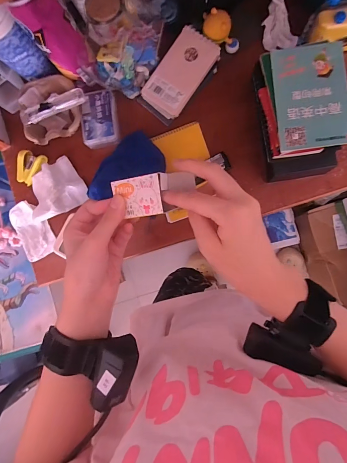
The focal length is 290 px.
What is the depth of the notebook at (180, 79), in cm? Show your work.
Edges: (205, 36), (155, 109)
Physical size ≈ 14.9 cm
Apparent size = sqrt((205 - 155)^2 + (109 - 36)^2) = 88 px
Depth = focal length * physical size / apparent size = 290 * 14.9 / 88 = 49.1 cm
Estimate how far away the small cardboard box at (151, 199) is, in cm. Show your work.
Edges: (113, 195), (194, 179)
Physical size ≈ 8.0 cm
Apparent size = sqrt((194 - 113)^2 + (195 - 179)^2) = 83 px
Depth = focal length * physical size / apparent size = 290 * 8.0 / 83 = 28.0 cm
